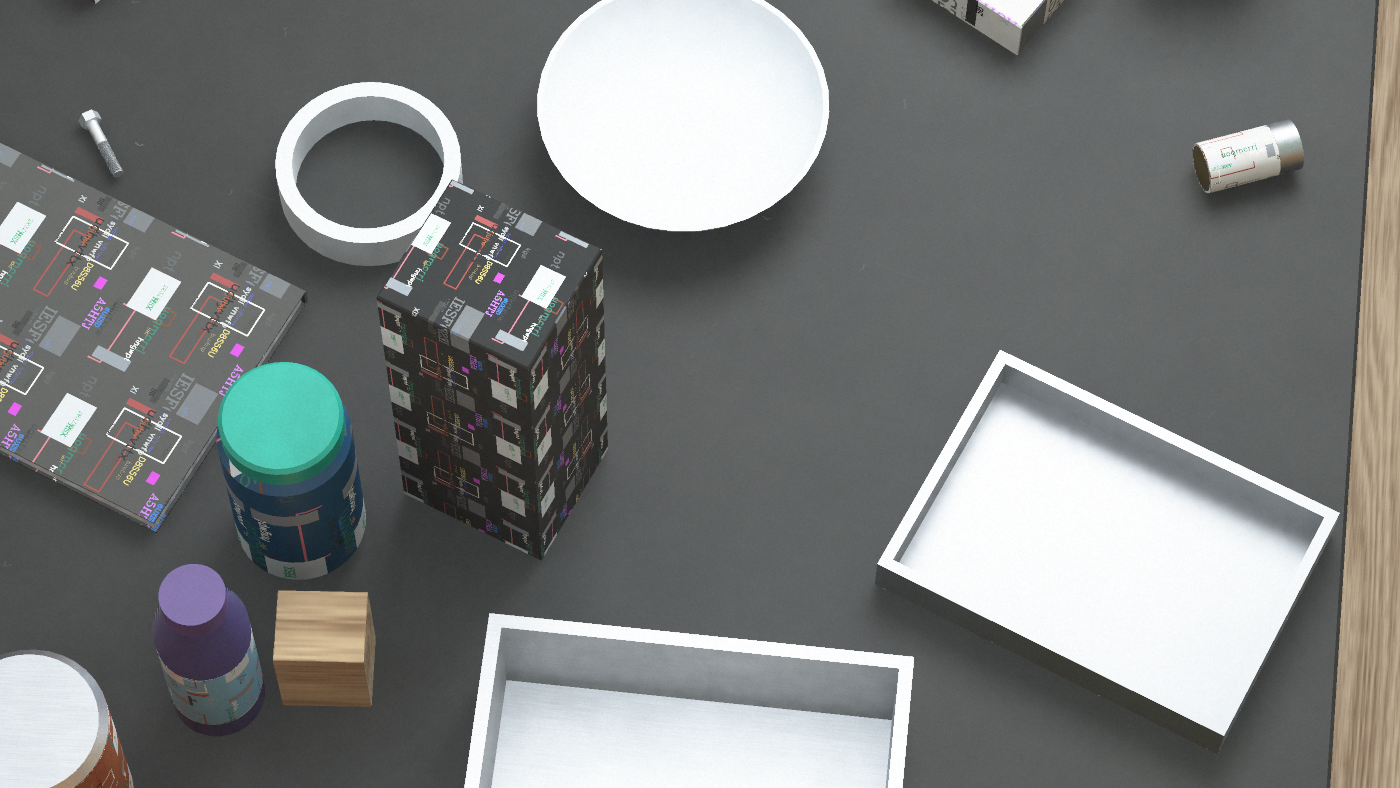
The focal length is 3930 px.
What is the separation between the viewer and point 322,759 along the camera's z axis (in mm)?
1840

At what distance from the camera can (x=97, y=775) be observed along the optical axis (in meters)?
1.73

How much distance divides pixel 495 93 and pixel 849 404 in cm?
25.0

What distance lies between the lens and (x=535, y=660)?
1830 mm

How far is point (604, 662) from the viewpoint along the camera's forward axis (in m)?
1.82

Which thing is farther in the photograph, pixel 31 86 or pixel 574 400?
pixel 31 86

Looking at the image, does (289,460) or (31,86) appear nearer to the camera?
(289,460)

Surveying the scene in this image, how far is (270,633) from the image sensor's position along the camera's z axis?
1.87m

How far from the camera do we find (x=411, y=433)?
72.09 inches

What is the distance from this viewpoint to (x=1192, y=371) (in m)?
1.94

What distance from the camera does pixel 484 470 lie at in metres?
1.82

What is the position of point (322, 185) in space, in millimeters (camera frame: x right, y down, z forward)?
(-190, -105, 1977)

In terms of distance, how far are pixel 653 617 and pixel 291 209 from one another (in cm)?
27.7

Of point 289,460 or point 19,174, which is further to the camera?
point 19,174

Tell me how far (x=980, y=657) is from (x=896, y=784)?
121 millimetres

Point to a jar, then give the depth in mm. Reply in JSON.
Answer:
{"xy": [291, 470], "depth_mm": 1775}

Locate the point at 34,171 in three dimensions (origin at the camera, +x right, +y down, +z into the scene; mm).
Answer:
(-333, -111, 1966)

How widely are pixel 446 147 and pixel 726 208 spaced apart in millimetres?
143
